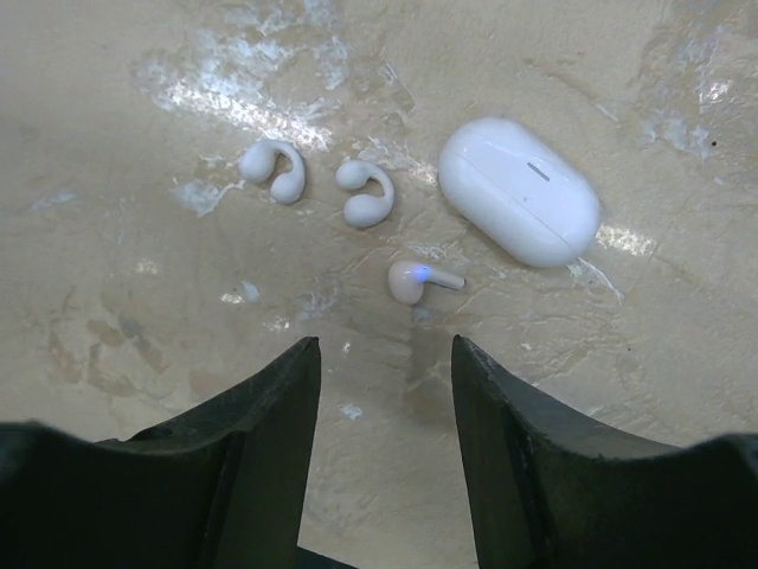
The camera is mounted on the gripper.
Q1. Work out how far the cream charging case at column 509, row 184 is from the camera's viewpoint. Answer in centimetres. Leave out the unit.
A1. 17.0

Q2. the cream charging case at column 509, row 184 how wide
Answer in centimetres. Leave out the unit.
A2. 3.8

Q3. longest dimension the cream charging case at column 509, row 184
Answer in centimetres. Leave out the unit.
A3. 6.4

